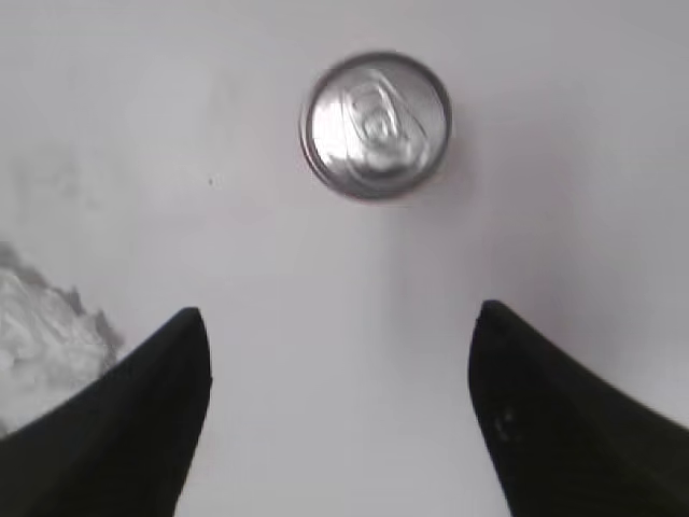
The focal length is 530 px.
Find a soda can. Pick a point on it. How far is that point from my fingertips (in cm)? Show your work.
Where the fingertips would meet: pixel (341, 349), depth ≈ 12.1 cm
Soda can: pixel (376, 123), depth ≈ 18.5 cm
Ahead = object depth - fingertip depth = 18.5 - 12.1 = 6.4 cm
Right of the fingertips ≈ 1.1 cm
Down from the fingertips ≈ -6.6 cm
Straight-line distance = √(ahead² + right² + down²) = √(6.4² + 1.1² + (-6.6)²) = 9.3 cm
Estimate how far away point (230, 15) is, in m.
0.306
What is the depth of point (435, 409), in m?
0.347
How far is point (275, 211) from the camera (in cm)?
32.4
